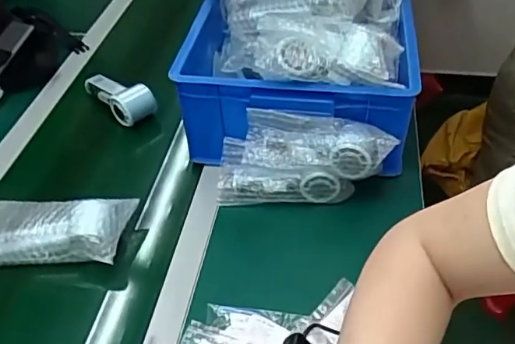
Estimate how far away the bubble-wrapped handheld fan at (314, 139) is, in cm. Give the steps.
Edges: (246, 111), (397, 146)
Physical size ≈ 21.2 cm
Size in the image = sqrt((397 - 246)^2 + (146 - 111)^2) = 155 px
Focal length ≈ 520 px
Distance from the camera = focal length * physical size / size in the image = 520 * 21.2 / 155 = 71.1 cm
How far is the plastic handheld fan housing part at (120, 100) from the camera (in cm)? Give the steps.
Edges: (98, 74), (145, 118)
Physical size ≈ 11.4 cm
Size in the image = sqrt((145 - 98)^2 + (118 - 74)^2) = 64 px
Distance from the camera = focal length * physical size / size in the image = 520 * 11.4 / 64 = 92.6 cm
